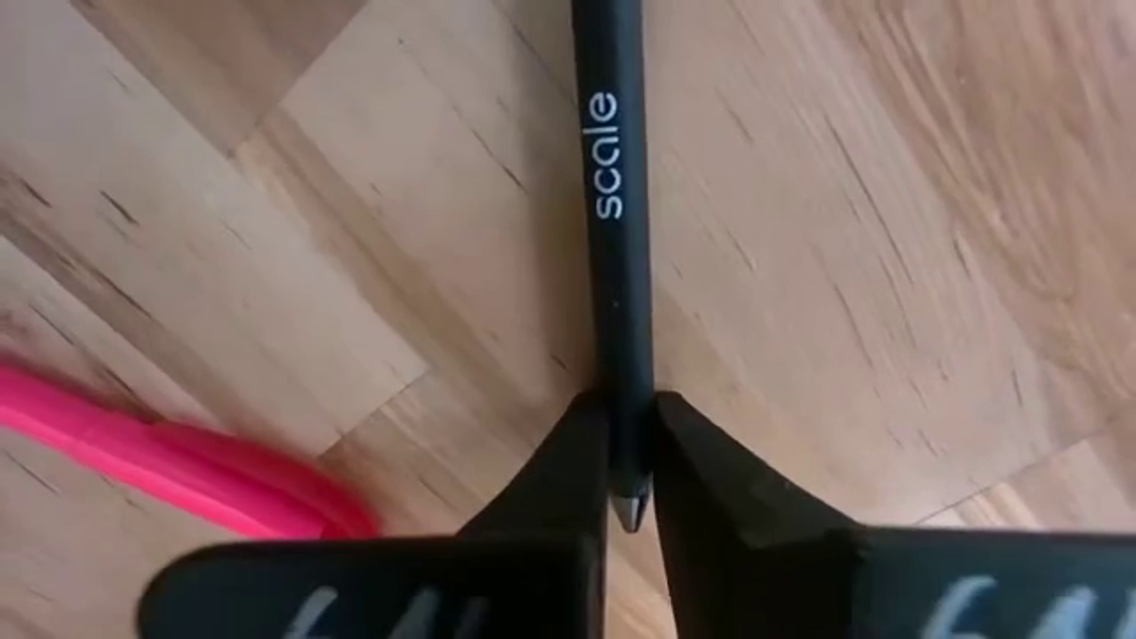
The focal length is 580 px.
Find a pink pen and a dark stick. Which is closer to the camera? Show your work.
Pink pen: pixel (222, 478), depth: about 11.3 cm
Dark stick: pixel (609, 94), depth: about 8.3 cm
Comparison: 8.3 < 11.3
Closer: dark stick
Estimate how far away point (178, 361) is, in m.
0.113
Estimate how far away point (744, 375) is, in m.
0.106
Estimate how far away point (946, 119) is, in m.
0.087
